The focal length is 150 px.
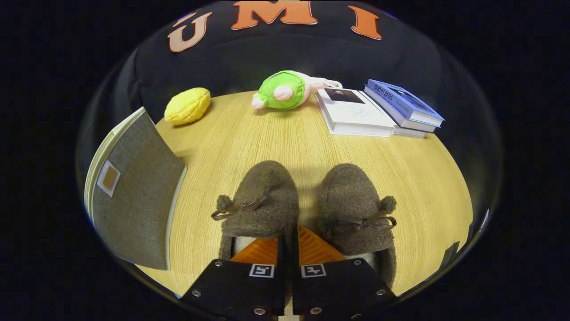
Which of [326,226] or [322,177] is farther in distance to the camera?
[322,177]

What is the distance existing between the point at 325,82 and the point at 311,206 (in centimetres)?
30.7

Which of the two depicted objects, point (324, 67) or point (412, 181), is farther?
point (324, 67)

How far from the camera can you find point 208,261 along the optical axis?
14.0cm

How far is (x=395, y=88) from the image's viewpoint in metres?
0.332

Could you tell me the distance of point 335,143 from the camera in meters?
0.284

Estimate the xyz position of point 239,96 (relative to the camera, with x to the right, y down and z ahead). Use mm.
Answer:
(-196, -315, 486)

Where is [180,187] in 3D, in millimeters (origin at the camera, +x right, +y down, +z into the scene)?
(-213, 46, 225)

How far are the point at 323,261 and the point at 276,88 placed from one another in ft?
1.088

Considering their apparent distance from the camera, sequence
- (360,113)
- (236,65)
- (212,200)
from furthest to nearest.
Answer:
1. (236,65)
2. (360,113)
3. (212,200)

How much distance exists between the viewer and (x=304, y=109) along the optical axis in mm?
373

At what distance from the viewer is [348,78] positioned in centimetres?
49.6

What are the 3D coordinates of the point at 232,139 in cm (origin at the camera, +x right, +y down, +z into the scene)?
(-12.9, -6.9, 30.7)

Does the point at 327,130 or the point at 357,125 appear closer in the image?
the point at 357,125

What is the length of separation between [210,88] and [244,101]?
33.8 centimetres

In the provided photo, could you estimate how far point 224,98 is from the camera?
0.487m

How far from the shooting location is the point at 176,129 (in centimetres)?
37.0

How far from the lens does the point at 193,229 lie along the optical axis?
173mm

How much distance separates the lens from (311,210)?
0.195 m

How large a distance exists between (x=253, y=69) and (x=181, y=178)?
576 millimetres

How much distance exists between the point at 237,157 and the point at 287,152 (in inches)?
3.81

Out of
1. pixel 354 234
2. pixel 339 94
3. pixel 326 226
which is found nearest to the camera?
pixel 354 234

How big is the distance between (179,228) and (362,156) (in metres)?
0.367
